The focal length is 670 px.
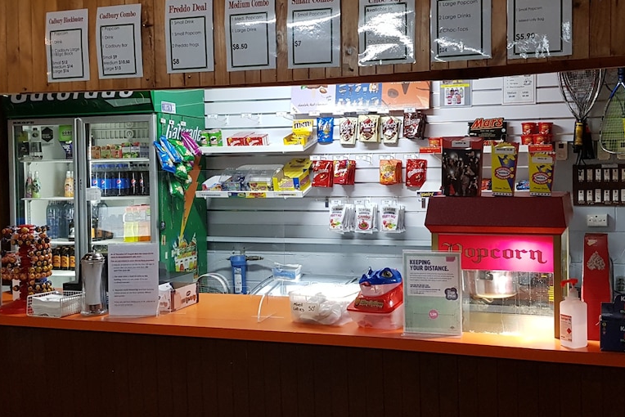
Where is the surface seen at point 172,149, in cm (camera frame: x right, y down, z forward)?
(-114, -48, 544)

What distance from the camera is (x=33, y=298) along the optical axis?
3214 millimetres

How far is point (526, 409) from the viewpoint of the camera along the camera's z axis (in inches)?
102

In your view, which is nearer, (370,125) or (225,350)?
(225,350)

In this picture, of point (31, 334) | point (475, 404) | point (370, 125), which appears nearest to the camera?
point (475, 404)

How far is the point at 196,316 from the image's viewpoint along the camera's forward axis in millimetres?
3131

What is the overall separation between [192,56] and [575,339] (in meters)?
1.92

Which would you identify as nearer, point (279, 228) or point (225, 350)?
point (225, 350)

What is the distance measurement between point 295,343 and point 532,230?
1.08 meters

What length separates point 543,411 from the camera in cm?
257

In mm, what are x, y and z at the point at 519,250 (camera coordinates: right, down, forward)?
(826, 168, 2666)

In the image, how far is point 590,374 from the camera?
2.49 m

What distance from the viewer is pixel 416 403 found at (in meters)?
2.72

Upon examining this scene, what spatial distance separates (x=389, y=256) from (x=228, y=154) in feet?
6.30

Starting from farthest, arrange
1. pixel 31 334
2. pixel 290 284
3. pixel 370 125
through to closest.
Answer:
1. pixel 370 125
2. pixel 290 284
3. pixel 31 334

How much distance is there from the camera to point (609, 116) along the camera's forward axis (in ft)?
16.5

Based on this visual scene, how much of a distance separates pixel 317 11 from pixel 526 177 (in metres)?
2.94

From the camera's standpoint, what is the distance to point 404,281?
2.70 meters

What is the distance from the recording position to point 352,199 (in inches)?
221

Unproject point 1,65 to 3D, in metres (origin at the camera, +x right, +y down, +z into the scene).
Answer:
(-1.48, -0.68, 3.17)

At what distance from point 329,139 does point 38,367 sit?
3.09 metres

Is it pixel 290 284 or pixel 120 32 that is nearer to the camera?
pixel 120 32

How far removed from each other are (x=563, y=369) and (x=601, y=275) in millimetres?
411
